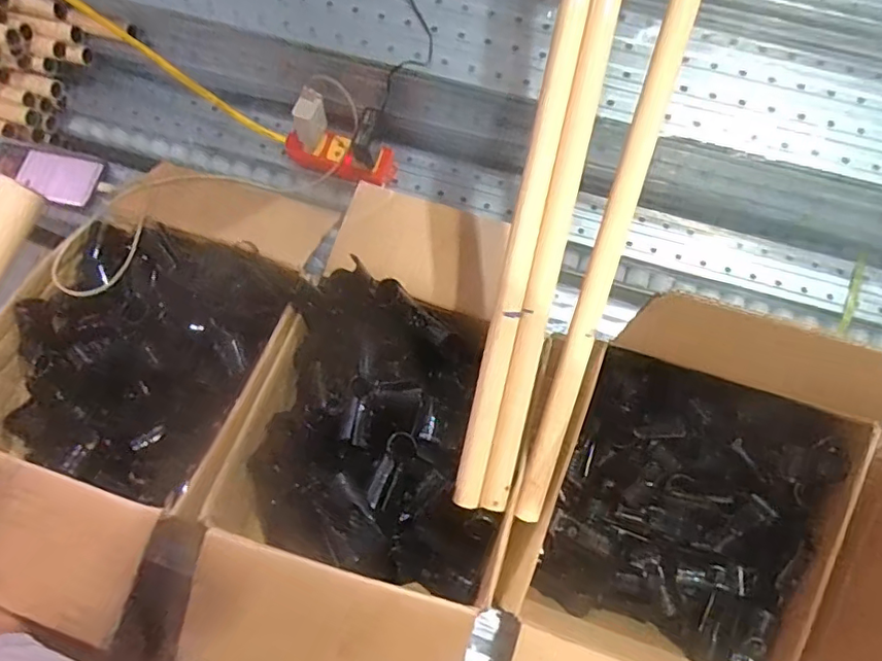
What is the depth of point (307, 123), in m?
0.809
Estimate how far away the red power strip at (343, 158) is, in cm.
87.5
